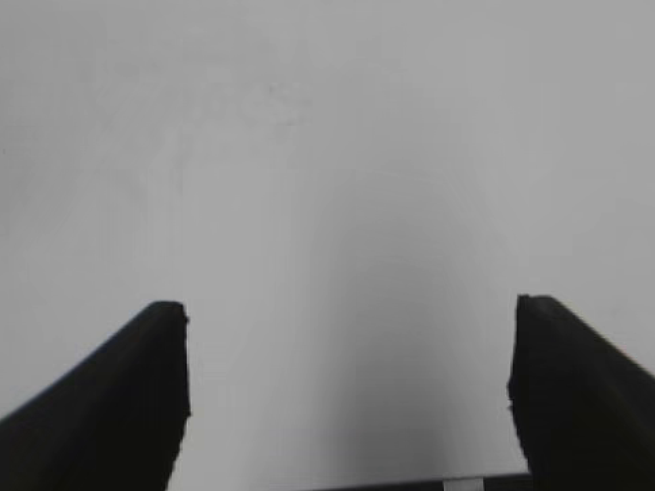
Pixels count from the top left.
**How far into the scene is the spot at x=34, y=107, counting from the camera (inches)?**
approximately 18.7 in

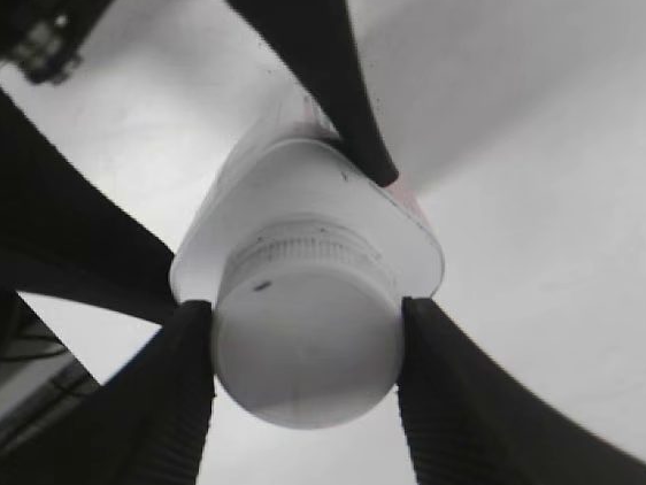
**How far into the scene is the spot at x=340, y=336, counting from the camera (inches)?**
approximately 4.3 in

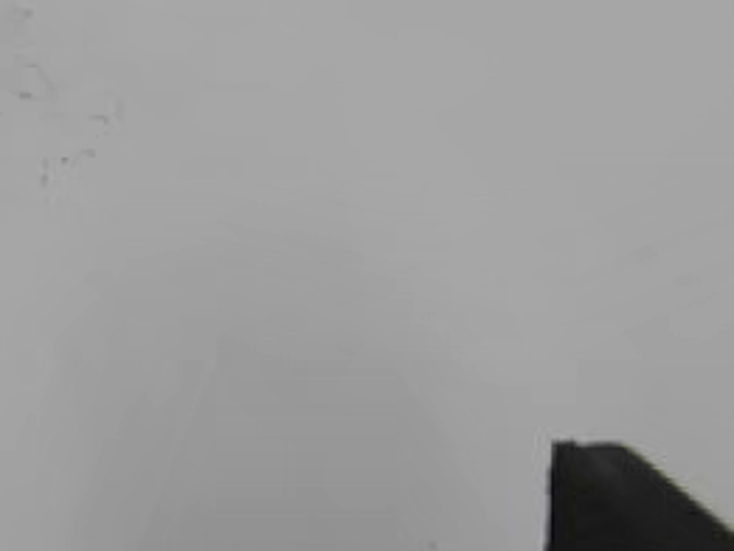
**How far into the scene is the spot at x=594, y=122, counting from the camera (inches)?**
approximately 19.4 in

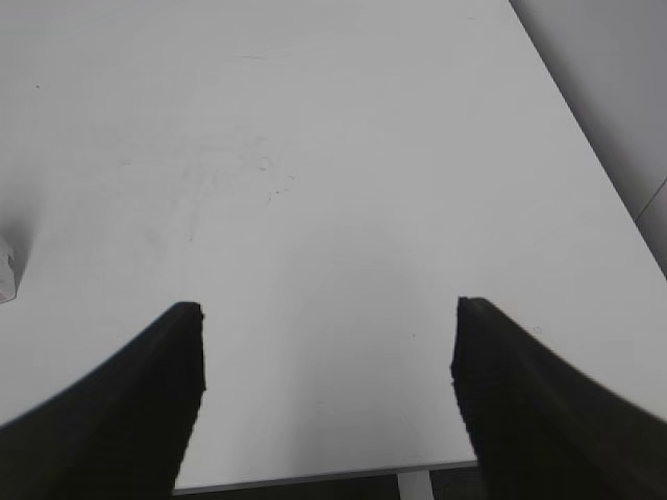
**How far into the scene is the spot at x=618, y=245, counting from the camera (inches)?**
approximately 17.3 in

